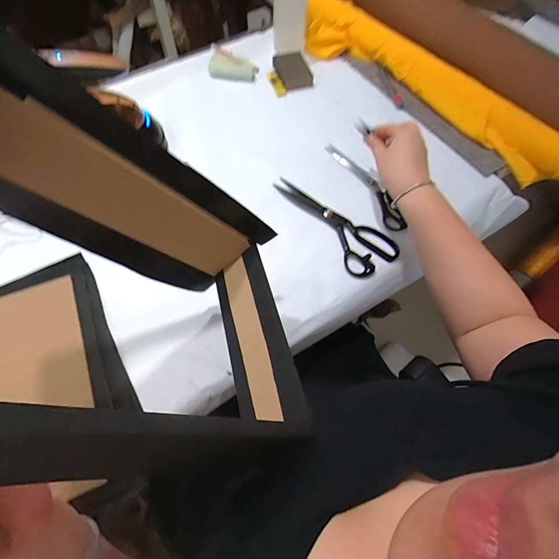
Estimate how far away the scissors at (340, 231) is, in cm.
58.3
